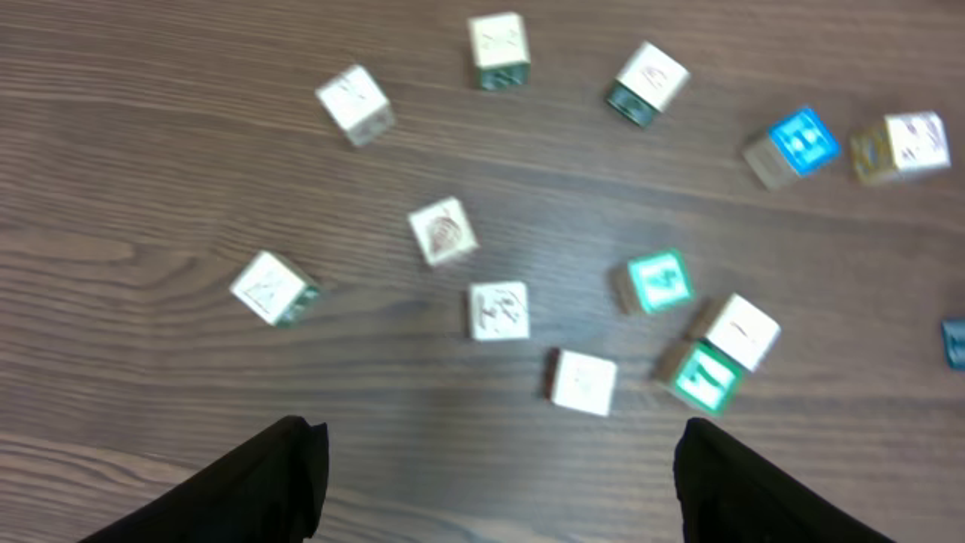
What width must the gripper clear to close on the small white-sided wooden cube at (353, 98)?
About 3.1 centimetres

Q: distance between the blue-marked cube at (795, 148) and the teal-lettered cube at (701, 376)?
About 14.2 centimetres

